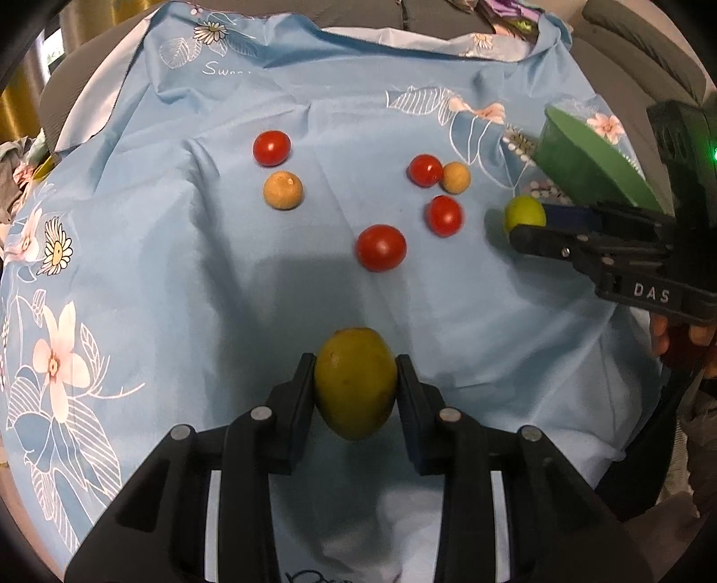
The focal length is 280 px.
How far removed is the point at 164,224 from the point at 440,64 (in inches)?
22.69

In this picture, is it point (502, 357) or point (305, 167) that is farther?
point (305, 167)

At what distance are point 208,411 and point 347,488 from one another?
7.5 cm

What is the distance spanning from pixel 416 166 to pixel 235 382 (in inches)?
7.47

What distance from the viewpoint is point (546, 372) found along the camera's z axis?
11.2 centimetres

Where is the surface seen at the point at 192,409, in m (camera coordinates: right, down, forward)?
(-0.085, 0.059, 0.112)

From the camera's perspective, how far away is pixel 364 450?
0.371 ft

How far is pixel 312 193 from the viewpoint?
0.622ft

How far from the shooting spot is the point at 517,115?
0.340m

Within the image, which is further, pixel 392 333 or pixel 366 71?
pixel 366 71

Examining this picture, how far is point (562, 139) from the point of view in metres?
0.164

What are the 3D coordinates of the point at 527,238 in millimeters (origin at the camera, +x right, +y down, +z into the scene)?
(100, -33, 140)

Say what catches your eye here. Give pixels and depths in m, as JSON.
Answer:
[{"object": "blue floral cloth", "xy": [179, 250], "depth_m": 0.125}, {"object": "yellow-green fruit", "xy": [354, 381], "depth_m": 0.093}]

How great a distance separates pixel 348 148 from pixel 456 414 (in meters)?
0.222

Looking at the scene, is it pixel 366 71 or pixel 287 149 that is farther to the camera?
pixel 366 71

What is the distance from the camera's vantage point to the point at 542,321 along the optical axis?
152mm

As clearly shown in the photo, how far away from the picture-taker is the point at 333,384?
9.4 cm

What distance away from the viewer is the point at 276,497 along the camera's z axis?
0.090 metres
